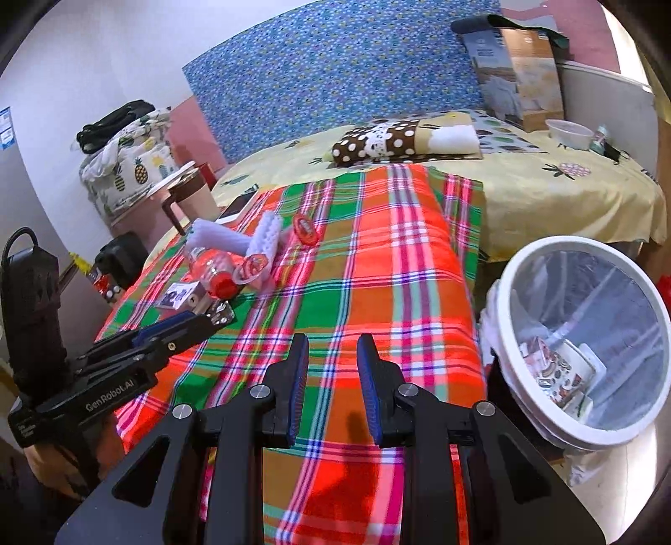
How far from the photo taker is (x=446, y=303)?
0.212 m

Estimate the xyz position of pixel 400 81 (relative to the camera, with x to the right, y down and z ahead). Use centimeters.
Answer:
(38.4, -105.2, 103.9)

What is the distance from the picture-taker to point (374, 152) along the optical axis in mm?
726

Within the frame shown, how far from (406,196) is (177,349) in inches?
13.47

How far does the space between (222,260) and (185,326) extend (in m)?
0.165

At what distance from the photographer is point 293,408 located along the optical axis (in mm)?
76

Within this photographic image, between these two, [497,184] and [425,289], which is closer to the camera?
[425,289]

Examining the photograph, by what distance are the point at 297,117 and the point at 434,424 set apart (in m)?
1.565

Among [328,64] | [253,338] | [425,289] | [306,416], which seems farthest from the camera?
[328,64]

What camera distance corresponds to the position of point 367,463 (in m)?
0.135

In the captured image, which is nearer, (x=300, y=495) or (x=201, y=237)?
(x=300, y=495)

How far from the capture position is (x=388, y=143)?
2.269 feet

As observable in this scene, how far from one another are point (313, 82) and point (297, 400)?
152.2 cm

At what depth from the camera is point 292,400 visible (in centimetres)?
7.9

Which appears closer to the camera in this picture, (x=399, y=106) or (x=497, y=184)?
(x=497, y=184)

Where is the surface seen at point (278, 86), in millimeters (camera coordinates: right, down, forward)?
(-278, -1085, 1146)

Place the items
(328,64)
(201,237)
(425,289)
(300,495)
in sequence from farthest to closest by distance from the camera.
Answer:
(328,64) > (201,237) > (425,289) > (300,495)

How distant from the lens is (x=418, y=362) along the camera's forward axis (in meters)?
0.179

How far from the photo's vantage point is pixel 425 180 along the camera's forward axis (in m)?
0.419

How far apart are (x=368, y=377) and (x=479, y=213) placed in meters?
0.499

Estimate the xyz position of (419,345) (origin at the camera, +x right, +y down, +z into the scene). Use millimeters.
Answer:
(72, 52, 190)

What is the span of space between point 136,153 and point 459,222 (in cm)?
130.3

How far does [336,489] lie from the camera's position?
4.91 inches
